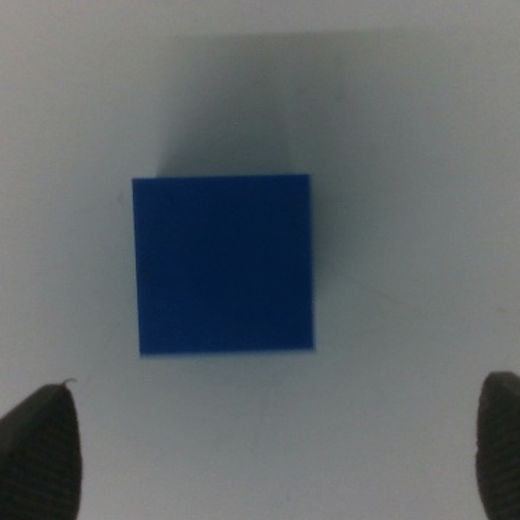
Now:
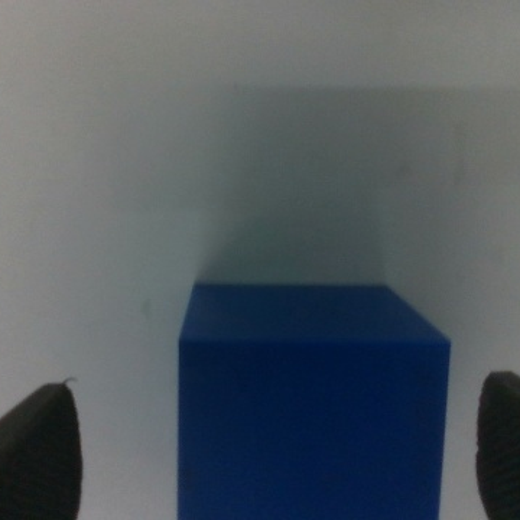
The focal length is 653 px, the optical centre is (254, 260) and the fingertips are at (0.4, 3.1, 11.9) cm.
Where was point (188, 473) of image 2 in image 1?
[139, 264]
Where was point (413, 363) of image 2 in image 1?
[287, 194]
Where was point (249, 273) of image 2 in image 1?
[192, 169]
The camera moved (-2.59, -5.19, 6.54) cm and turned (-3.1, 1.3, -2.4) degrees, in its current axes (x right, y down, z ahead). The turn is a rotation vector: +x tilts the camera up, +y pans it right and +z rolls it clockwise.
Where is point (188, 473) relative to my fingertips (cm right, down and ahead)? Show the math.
Same point in image 1: (139, 264)
Lens distortion: small
Corrected for the turn = (139, 264) rotated by (3.1, -1.3, 2.4) degrees = (124, 223)
Shift in y = 223 - 473 = -250 px
Pixels from centre = 223 - 260 = -37 px
Depth = (focal length * move down - pixels from centre * move ahead) / shift = (653 * (-5.19) - (-37) * 6.54) / (-250) = (-3389.07 - (-241.98)) / (-250) = -3147.09 / (-250) = 12.6 cm
Right of the camera = (x - centre x) * depth / focal length = (188 - 254) * 12.6 / 653 = -1.3 cm
Down from the camera = (y - centre y) * depth / focal length = (473 - 260) * 12.6 / 653 = 4.1 cm
Offset = (right, down, depth) - fingertips = (-1.3, 4.1, 12.6) - (0.4, 3.1, 11.9) = (-1.7, 1.0, 0.7) cm
If I closed now, would that point be between the fingertips? maybe
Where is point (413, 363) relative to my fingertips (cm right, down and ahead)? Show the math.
Same point in image 1: (287, 194)
Lens distortion: small
Corrected for the turn = (287, 194) rotated by (3.1, -1.3, 2.4) degrees = (276, 159)
Shift in y = 159 - 363 = -204 px
Pixels from centre = 159 - 260 = -101 px
Depth = (focal length * move down - pixels from centre * move ahead) / shift = (653 * (-5.19) - (-101) * 6.54) / (-204) = (-3389.07 - (-660.54)) / (-204) = -2728.53 / (-204) = 13.4 cm
Right of the camera = (x - centre x) * depth / focal length = (413 - 254) * 13.4 / 653 = 3.3 cm
Down from the camera = (y - centre y) * depth / focal length = (363 - 260) * 13.4 / 653 = 2.1 cm
Offset = (right, down, depth) - fingertips = (3.3, 2.1, 13.4) - (0.4, 3.1, 11.9) = (2.9, -1.0, 1.5) cm
If I closed now, would that point be between the fingertips? no
